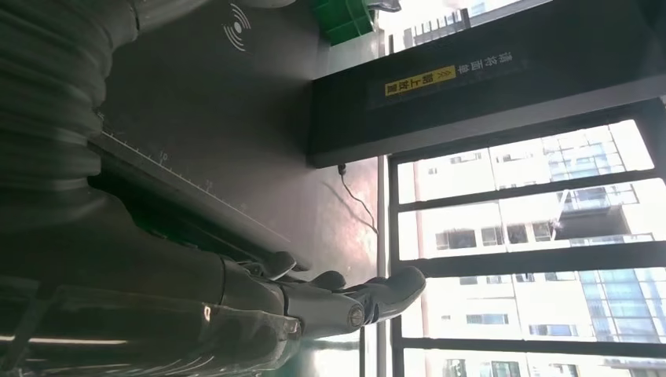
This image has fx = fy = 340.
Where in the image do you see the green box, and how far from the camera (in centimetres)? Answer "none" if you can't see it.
column 342, row 20, 59.9cm

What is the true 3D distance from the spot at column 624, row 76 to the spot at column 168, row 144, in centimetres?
Roughly 40.9cm.

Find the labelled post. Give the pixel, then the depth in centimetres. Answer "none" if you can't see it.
column 487, row 86, 37.7cm

